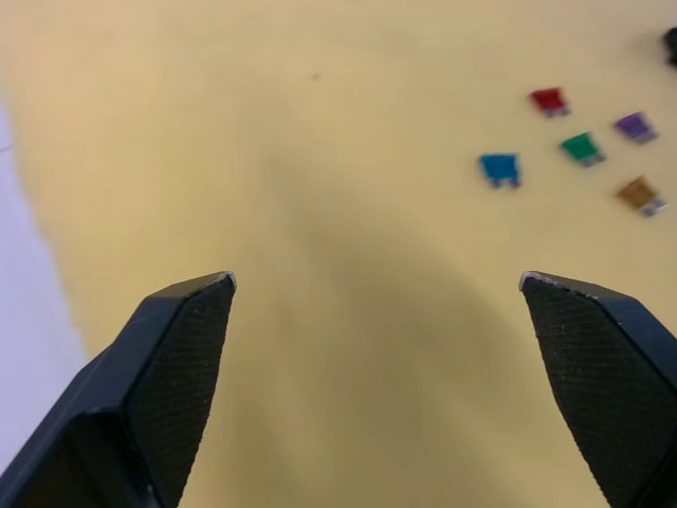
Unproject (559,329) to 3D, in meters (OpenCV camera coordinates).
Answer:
(0.047, 0.017, 0.086)

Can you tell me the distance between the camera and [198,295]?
8.0 centimetres

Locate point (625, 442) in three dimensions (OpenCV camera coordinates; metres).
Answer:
(0.047, 0.032, 0.065)

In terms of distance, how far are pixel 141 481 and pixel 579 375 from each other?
0.258 feet

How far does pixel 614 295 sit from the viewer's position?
7.6cm

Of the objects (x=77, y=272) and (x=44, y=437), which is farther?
(x=77, y=272)

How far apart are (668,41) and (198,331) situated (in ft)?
1.068

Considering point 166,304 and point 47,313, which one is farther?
point 47,313

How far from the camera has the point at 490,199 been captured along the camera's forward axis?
186 millimetres

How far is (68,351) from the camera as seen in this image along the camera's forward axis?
149 mm

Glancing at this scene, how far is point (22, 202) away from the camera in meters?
0.177

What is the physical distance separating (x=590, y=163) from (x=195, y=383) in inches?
8.33

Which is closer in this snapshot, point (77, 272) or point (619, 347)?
point (619, 347)

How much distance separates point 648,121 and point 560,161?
0.230 feet

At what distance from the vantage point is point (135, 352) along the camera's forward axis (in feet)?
0.204

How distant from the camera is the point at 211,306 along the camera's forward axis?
87 mm

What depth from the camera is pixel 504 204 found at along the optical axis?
0.186m

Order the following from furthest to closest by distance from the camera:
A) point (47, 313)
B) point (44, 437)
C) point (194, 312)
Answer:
point (47, 313)
point (194, 312)
point (44, 437)

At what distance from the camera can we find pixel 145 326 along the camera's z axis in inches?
2.66

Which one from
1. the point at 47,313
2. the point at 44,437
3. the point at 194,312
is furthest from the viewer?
the point at 47,313

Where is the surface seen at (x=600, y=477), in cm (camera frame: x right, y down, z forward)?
(4.7, 4.1, 7.2)

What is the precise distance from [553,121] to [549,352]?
170mm

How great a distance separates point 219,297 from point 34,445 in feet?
0.143
